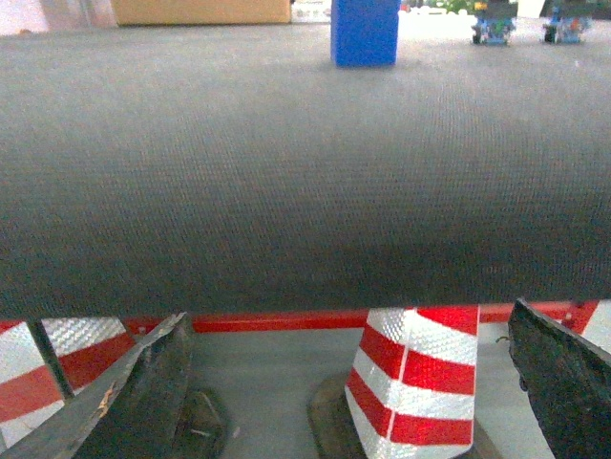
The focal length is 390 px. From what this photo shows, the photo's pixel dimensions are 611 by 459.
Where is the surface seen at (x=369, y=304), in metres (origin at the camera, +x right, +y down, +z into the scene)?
(0.022, 0.027, 0.157)

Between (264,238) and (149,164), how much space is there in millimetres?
53

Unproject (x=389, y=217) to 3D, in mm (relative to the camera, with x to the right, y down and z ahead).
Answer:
(27, -8, 141)

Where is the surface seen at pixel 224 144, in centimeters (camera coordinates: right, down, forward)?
(-3.5, -3.7, 15.2)

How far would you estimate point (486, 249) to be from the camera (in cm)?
14.4

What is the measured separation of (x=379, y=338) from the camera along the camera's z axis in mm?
658

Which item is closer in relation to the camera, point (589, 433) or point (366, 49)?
point (589, 433)

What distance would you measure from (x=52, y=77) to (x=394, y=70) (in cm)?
22.8

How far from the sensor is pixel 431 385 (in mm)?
621

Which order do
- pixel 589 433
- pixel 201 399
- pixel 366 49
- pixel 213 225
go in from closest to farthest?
pixel 589 433 < pixel 213 225 < pixel 366 49 < pixel 201 399

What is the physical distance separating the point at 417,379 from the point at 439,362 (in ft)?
0.141

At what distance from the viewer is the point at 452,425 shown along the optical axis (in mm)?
673

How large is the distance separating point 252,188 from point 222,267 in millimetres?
31

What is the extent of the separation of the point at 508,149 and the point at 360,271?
0.245ft

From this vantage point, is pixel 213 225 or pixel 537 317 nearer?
pixel 537 317

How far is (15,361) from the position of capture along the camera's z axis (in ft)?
1.933

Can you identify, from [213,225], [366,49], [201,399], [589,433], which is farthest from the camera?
[201,399]

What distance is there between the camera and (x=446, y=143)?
15.3 cm

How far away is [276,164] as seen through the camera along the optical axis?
0.477 ft

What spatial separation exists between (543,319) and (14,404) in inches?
30.83

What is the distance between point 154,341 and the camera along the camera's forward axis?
83mm

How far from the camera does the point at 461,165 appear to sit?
5.77 inches

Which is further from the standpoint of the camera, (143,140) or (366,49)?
(366,49)
